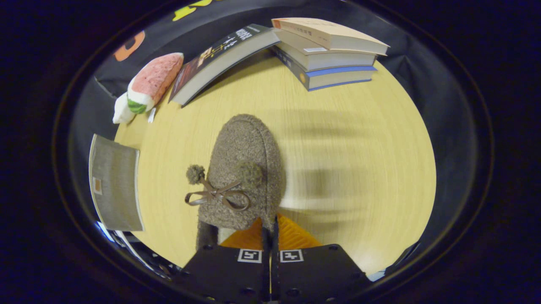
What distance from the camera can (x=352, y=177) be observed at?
0.521ft

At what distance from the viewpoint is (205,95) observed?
0.802ft

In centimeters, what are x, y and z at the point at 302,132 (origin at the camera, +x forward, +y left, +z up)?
(18.8, -3.9, 3.7)

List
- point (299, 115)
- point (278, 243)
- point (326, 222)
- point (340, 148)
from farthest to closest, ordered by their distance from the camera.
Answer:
point (299, 115) > point (340, 148) > point (326, 222) > point (278, 243)

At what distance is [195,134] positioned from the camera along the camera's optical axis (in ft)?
0.695

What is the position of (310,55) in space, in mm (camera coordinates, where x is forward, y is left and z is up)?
(141, -53, 167)

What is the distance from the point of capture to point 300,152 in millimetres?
179

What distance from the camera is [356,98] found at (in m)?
0.198

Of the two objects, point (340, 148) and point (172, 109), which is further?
point (172, 109)

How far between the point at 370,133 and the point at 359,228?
0.164 meters

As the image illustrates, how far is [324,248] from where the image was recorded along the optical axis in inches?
2.38

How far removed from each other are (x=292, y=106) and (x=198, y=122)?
6.76 inches

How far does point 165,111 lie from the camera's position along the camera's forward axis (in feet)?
0.842

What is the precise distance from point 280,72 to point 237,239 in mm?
317

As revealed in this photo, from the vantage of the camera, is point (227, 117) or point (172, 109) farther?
point (172, 109)

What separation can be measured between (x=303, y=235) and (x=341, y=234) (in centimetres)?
9.1

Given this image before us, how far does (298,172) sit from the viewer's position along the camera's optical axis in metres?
0.170
